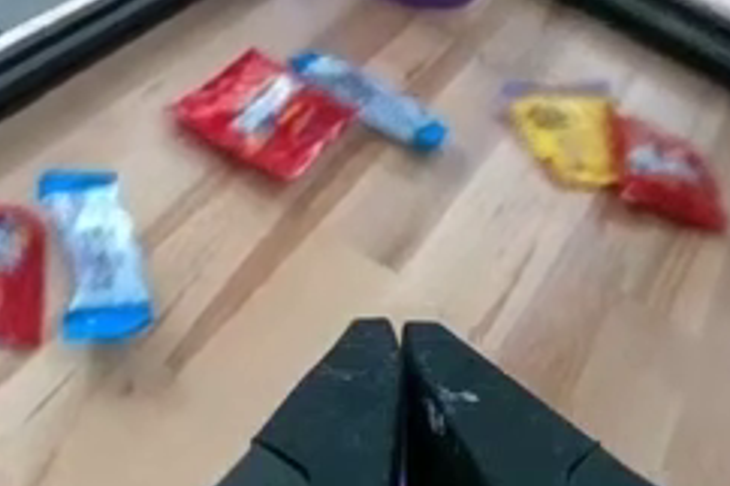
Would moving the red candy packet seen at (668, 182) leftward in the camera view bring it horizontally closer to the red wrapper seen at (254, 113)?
yes
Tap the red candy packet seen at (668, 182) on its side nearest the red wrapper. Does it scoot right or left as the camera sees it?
right
